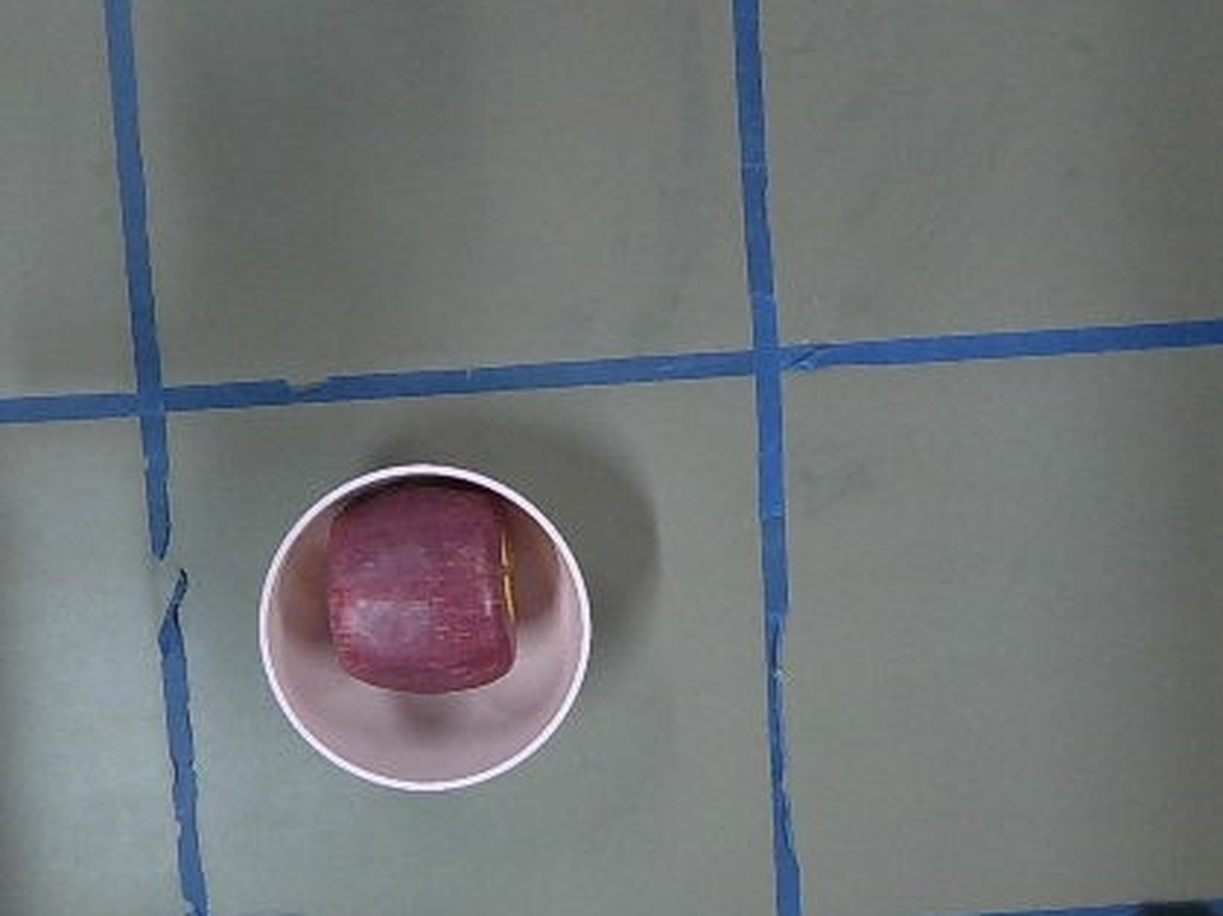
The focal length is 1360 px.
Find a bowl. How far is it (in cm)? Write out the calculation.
Location: (389, 736)
Opposite edges: (261, 627), (591, 627)
Size in the image = 591 - 261 = 330 px
Physical size ~ 11.9 cm
Distance = focal length * physical size / size in the image = 1360 * 11.9 / 330 = 49.0 cm
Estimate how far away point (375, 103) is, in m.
0.520
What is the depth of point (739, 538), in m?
0.540
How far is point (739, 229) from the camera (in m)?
0.526
